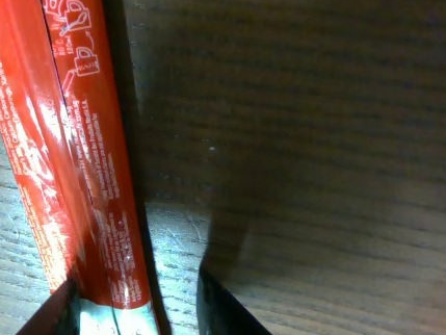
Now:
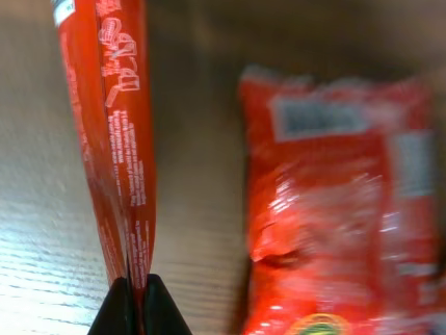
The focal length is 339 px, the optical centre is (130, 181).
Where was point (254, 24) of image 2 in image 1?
out of view
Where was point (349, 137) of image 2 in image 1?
out of view
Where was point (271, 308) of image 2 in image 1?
out of view
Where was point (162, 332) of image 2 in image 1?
on the gripper
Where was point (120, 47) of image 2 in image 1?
moved
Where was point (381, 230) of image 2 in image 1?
out of view
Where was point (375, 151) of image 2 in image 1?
out of view
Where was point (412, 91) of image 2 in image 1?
out of view
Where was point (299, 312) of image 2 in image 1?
out of view
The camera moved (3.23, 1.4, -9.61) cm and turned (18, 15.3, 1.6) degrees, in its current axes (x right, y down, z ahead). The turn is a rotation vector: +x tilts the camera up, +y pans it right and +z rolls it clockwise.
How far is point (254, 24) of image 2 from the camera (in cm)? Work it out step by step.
Same point in image 1: out of view, so can't triangulate
Depth: about 18.0 cm
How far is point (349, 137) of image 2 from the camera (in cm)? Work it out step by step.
Same point in image 1: out of view, so can't triangulate
Depth: about 15.5 cm
